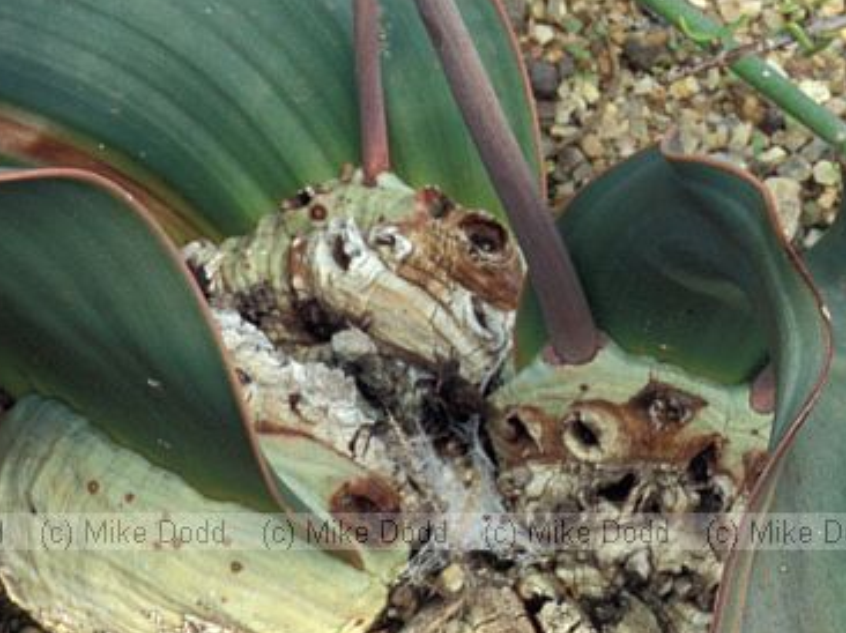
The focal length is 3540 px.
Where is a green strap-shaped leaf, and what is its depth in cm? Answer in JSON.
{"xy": [683, 269], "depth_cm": 90.9}
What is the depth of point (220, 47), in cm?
96.2
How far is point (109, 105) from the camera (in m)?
0.956
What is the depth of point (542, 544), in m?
0.982
